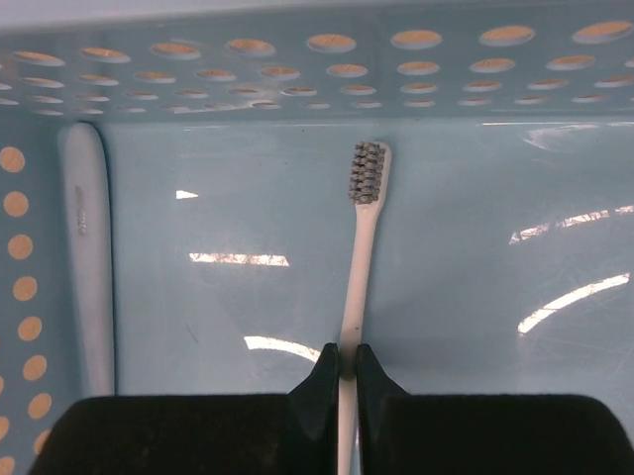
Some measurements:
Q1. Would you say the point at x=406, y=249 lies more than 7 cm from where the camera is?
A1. Yes

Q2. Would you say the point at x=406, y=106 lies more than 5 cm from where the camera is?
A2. Yes

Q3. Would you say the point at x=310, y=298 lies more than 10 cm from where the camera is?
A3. Yes

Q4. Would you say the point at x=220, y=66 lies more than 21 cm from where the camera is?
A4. No

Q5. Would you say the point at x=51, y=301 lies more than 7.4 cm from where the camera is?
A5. Yes

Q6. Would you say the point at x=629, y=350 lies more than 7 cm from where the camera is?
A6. Yes

